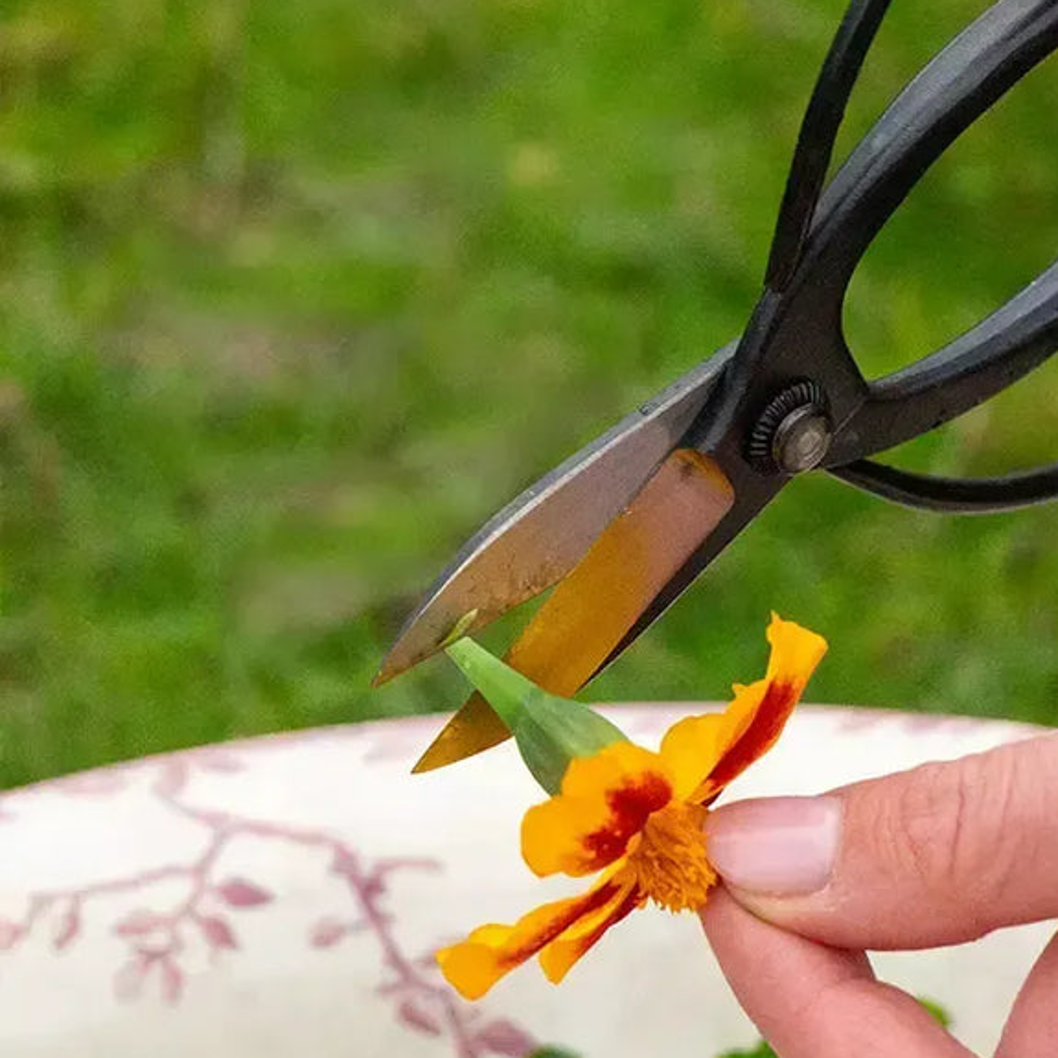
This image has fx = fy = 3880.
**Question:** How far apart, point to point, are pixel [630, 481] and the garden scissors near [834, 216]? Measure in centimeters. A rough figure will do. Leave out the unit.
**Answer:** 4

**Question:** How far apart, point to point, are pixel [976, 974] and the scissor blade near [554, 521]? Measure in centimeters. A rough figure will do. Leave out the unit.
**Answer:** 10

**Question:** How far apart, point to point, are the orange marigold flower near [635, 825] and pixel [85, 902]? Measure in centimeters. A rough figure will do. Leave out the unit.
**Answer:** 12

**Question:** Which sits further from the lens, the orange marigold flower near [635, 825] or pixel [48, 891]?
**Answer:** pixel [48, 891]

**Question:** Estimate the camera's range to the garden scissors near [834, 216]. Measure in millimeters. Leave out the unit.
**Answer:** 451

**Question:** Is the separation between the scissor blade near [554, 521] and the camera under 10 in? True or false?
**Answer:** False

